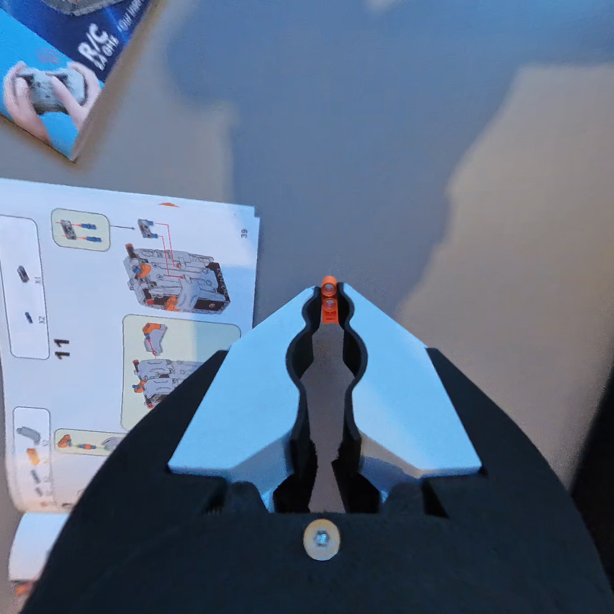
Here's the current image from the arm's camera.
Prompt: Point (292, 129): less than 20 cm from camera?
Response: yes

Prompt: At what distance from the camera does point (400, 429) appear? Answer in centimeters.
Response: 6.9 cm

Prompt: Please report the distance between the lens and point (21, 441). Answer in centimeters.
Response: 18.2 cm

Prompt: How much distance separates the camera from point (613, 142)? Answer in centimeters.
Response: 15.3 cm

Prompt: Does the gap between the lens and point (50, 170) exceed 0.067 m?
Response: yes

